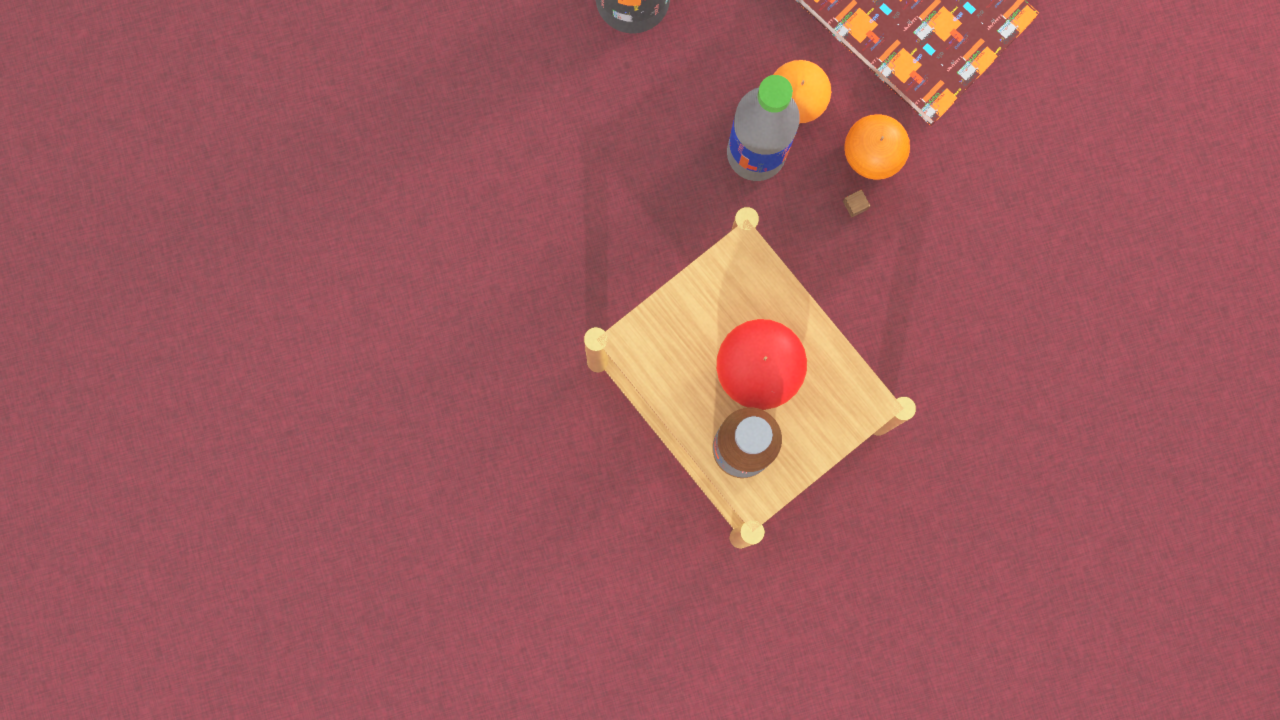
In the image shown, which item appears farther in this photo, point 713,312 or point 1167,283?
point 1167,283

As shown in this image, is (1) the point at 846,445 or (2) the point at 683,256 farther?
(2) the point at 683,256

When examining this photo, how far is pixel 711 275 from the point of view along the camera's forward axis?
1.710 metres

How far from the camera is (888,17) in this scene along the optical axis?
189.6cm

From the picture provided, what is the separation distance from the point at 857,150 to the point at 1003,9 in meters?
0.219

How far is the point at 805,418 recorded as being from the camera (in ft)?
5.561

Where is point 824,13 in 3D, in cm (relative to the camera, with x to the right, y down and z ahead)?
(18.6, -34.9, 189.5)

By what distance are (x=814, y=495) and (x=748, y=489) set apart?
0.185 metres

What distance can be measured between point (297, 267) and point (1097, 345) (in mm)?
800

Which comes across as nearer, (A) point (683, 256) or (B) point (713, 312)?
(B) point (713, 312)

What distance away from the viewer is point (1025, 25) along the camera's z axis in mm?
1896

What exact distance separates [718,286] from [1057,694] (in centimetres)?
53.1

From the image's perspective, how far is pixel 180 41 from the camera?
74.92 inches

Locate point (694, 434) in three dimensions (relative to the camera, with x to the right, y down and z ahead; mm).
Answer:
(49, 67, 1692)

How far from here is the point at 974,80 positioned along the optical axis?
1.907 m

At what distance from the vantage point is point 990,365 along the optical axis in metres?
1.872

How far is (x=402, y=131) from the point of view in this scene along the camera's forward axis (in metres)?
1.894
